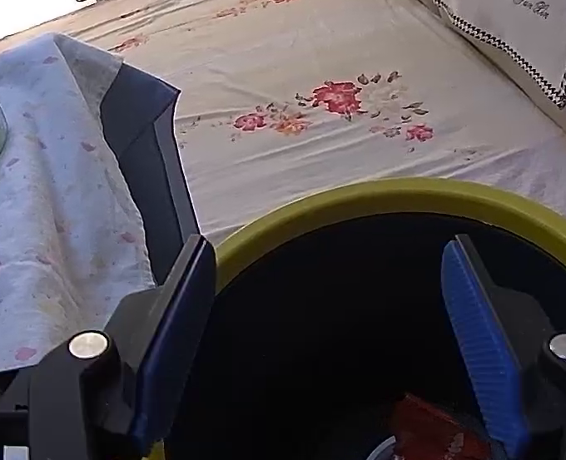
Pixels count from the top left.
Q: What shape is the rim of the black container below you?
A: The rim is round.
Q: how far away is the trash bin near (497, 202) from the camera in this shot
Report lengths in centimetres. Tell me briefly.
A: Close to 24.2 cm.
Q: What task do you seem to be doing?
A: Putting trash into a bin
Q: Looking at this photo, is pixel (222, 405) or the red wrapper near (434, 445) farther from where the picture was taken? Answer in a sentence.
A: The red wrapper near (434, 445), it's more distant.
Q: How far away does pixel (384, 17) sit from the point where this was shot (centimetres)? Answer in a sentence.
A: It's 137.3 cm away.
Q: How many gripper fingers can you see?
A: There are two gripper fingers in view.
